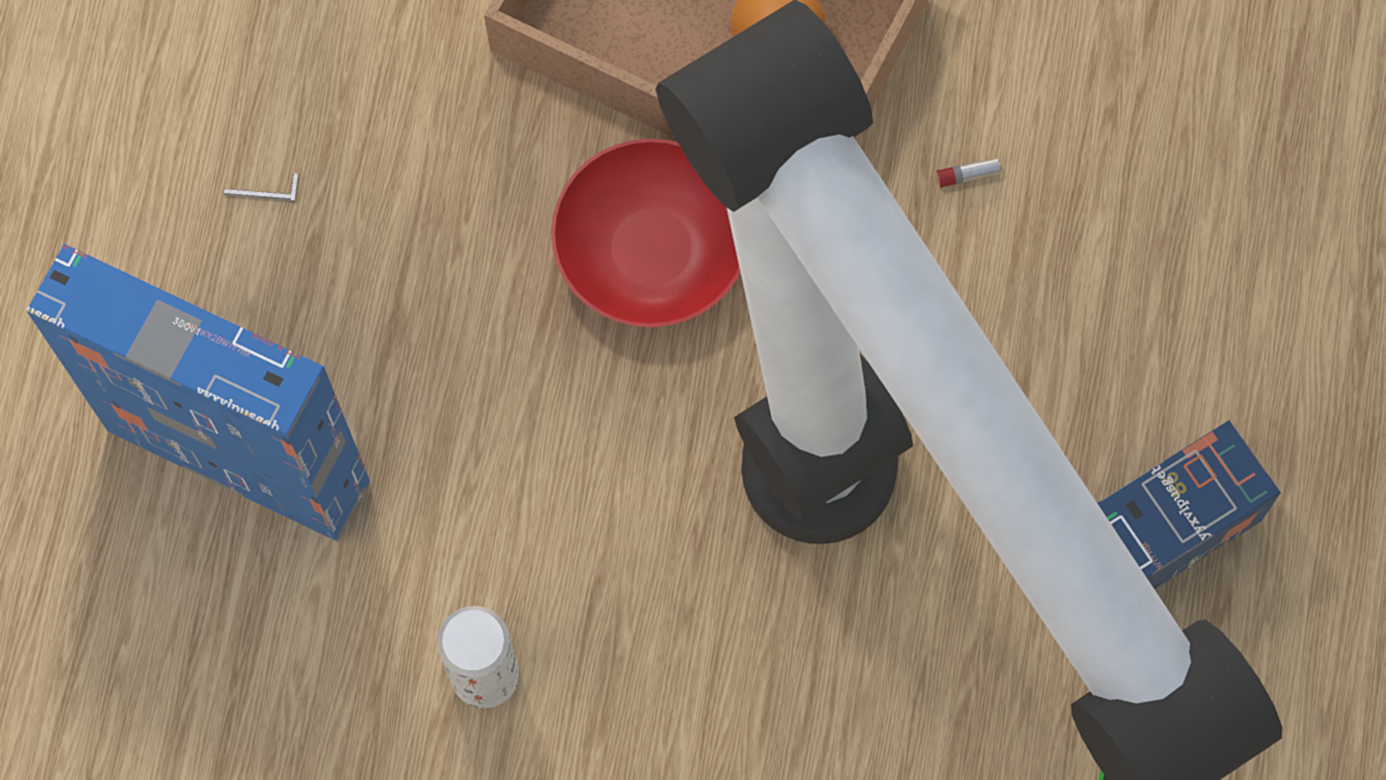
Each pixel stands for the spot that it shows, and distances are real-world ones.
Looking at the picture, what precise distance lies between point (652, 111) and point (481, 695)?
0.49 m

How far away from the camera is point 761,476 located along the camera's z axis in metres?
2.54

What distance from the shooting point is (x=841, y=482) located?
244.5 cm

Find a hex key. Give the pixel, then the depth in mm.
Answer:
[268, 195], 2641 mm

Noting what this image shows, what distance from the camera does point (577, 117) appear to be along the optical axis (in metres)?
2.66

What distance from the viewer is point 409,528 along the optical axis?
2570mm

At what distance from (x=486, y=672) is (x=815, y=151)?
0.58m

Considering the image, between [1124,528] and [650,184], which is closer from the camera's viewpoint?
[1124,528]

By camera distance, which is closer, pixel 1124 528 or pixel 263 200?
pixel 1124 528

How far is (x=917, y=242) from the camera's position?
6.686ft

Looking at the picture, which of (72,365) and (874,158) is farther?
(874,158)

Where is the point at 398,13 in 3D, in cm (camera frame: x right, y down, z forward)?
(-24.1, -30.8, 268.9)

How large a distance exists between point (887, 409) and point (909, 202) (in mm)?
267

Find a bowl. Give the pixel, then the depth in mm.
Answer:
[643,236], 2631 mm

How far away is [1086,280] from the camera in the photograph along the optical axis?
2.62 m

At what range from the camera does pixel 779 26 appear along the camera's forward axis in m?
2.01

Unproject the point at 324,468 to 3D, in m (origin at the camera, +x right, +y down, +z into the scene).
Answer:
(-0.271, 0.058, 2.410)

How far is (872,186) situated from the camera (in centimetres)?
202.2

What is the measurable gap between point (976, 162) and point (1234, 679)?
0.68 meters
